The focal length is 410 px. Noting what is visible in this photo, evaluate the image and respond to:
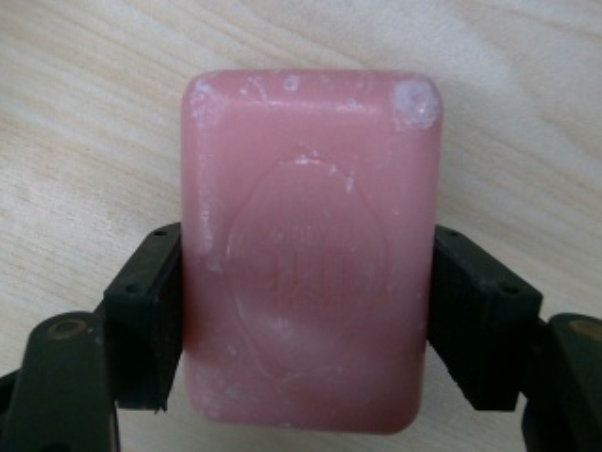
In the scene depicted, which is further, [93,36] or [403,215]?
[93,36]

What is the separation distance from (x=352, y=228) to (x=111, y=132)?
7.3 centimetres

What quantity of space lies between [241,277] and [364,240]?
2.5 cm

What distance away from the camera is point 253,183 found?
7.6 cm

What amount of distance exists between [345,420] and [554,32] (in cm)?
10.2

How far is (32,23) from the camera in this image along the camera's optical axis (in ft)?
0.338

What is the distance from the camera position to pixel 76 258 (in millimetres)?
113

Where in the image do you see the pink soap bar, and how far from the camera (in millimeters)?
(309, 255), 79 millimeters

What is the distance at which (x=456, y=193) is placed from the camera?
109mm

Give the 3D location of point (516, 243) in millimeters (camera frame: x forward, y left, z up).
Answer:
(111, -56, -5)

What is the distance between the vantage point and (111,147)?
108 mm

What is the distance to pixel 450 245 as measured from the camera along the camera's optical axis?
0.278ft

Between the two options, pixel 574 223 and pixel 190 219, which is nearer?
pixel 190 219

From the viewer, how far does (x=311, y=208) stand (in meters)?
0.077

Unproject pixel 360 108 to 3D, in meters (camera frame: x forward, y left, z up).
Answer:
(0.073, -0.010, 0.021)

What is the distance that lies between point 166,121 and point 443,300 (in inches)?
3.17

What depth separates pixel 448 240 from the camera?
0.097 m
